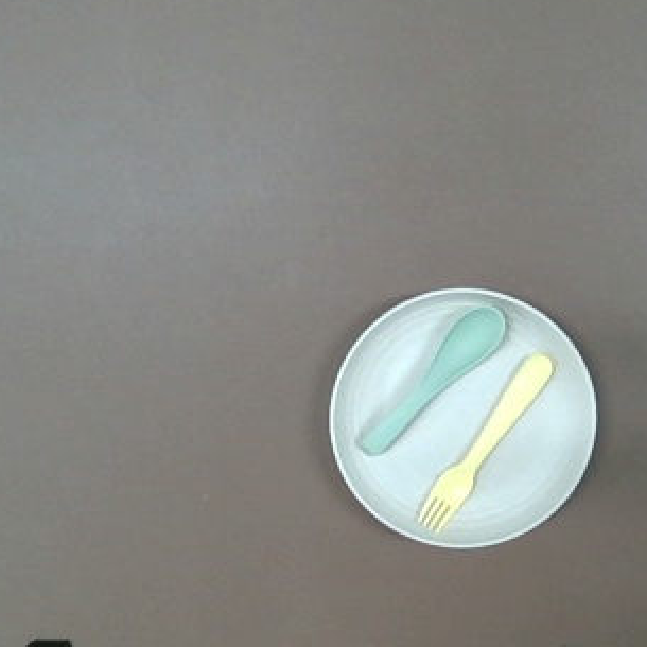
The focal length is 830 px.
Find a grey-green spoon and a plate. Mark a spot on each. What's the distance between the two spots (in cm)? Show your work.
Grey-green spoon: pixel (474, 338), depth ≈ 61.6 cm
Plate: pixel (529, 476), depth ≈ 64.0 cm
Difference across the image ≈ 11.5 cm
Depth difference = 64.0 - 61.6 = 2.4 cm
Total distance = sqrt(difference across the image^2 + depth difference^2) = sqrt(11.5^2 + 2.4^2) = 11.7 cm
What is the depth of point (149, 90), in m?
0.61
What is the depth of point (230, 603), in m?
0.67
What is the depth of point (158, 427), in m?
0.65
